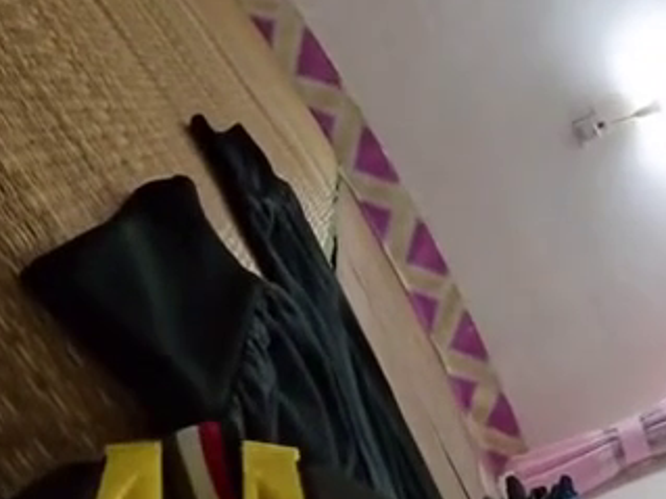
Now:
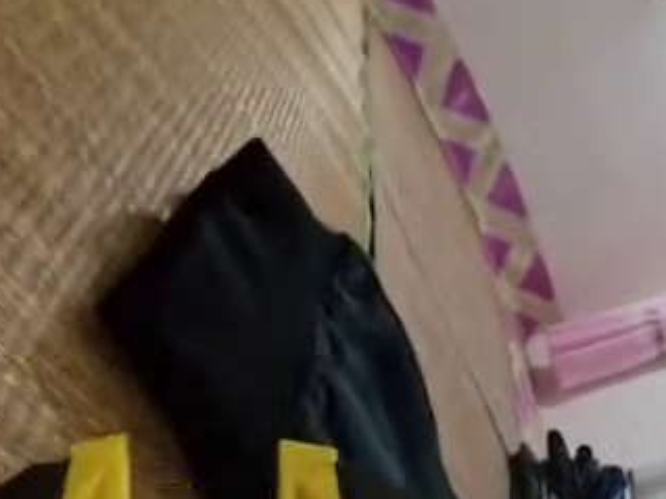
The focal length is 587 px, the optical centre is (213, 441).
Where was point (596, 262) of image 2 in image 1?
[554, 395]
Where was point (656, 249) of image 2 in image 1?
[608, 376]
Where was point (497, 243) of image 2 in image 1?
[463, 383]
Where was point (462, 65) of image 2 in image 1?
[422, 225]
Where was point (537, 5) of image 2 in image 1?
[483, 169]
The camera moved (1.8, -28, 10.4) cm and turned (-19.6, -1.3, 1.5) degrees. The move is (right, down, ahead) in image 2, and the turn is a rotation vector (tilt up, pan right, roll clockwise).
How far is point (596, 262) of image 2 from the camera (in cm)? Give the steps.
Same point in image 1: (554, 395)
Lens distortion: too large to triangulate
Depth by eye: about 188.5 cm
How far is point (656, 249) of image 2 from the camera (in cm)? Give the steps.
Same point in image 1: (608, 376)
Lens distortion: too large to triangulate
Depth by eye: about 174.1 cm
